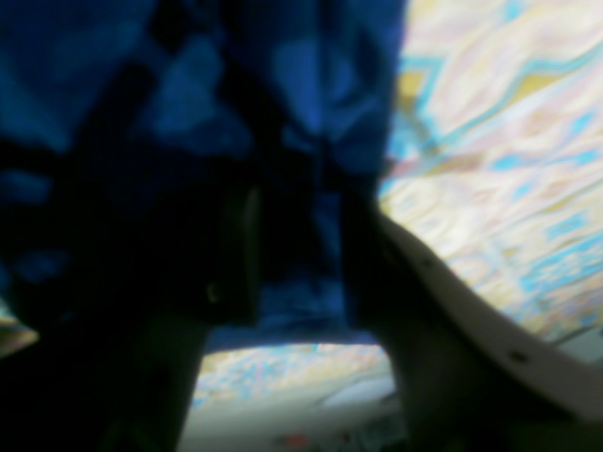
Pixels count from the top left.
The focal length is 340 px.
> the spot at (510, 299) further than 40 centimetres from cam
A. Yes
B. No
B. No
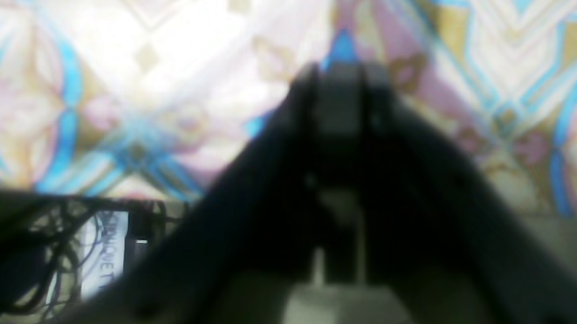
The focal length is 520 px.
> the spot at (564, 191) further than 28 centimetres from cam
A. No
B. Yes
A. No
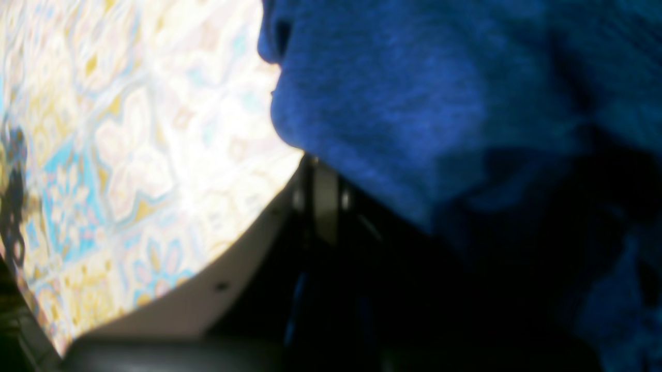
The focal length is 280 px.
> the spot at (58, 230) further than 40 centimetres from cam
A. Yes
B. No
B. No
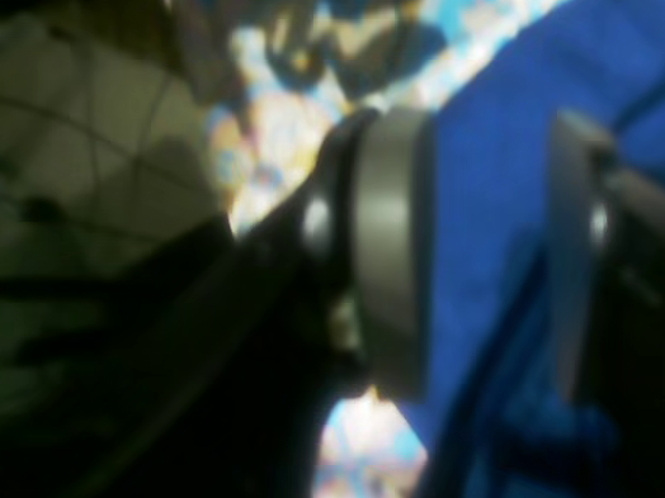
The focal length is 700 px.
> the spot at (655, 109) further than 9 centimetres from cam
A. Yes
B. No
A. Yes
